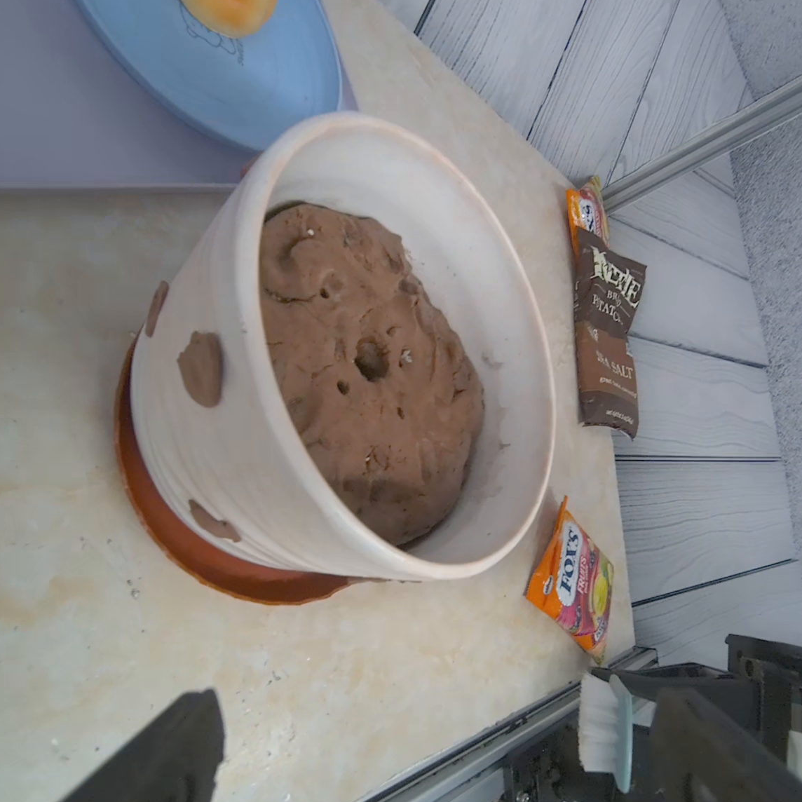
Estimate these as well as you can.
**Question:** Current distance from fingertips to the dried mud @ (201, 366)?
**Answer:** Roughly 130mm.

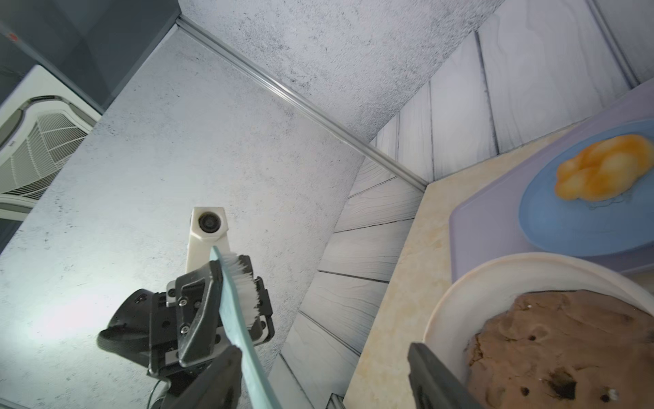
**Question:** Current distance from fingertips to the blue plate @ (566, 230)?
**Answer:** Roughly 424mm.

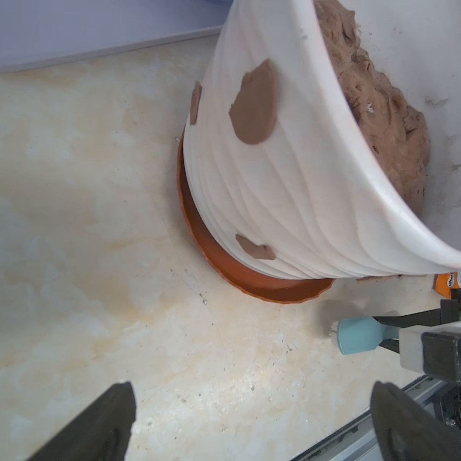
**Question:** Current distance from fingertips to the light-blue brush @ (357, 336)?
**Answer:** Roughly 234mm.

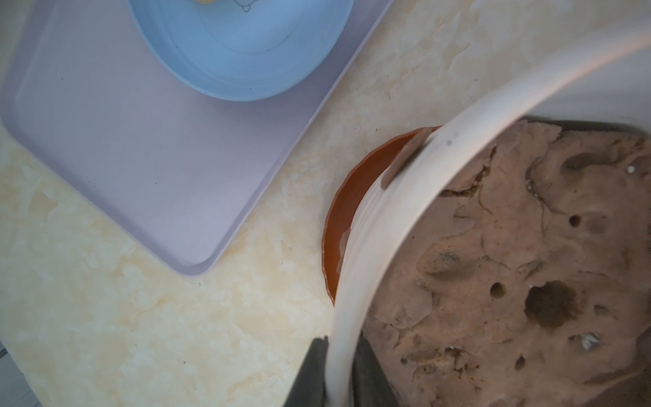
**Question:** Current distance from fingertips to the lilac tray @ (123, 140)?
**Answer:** Roughly 270mm.

